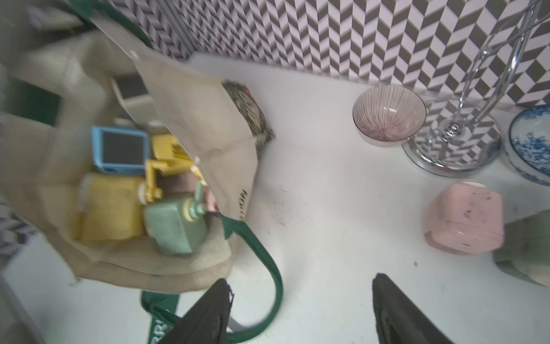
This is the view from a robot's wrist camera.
If you widened the canvas to add room next to the green sharpener at pixel (174,216) on the side away from the pink pencil sharpener at pixel (465,222), which edge would you extend, left or right?
A) right B) left
B)
If the image were mistakenly rotated a full 360 degrees, which side of centre would the pink pencil sharpener at pixel (465,222) land on, right or left?
A) left B) right
B)
Placing a thin print of this photo face down on a lightbox and looking down through the paper, which side would the green sharpener at pixel (174,216) appear on: left or right?
A) left B) right
B)
